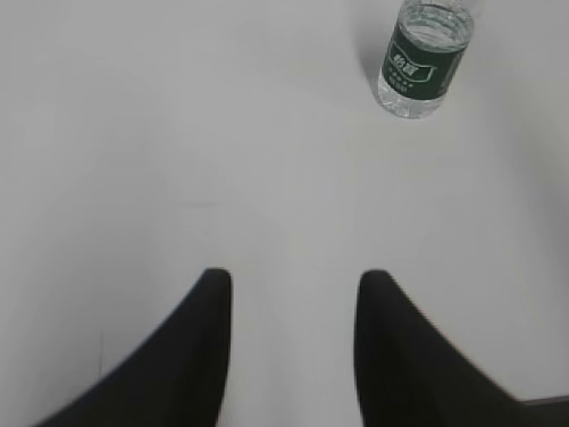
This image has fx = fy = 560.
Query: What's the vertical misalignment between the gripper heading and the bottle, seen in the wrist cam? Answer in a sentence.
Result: In end-effector coordinates, the vertical delta from the gripper's pointing axis to the bottle is 0.4 in up.
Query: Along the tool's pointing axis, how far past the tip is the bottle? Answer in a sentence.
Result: Moving straight along its axis, the tool tip reaches the level of the bottle after 12.3 in.
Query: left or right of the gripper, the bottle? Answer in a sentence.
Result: Horizontally, the bottle is offset from the gripper to the right.
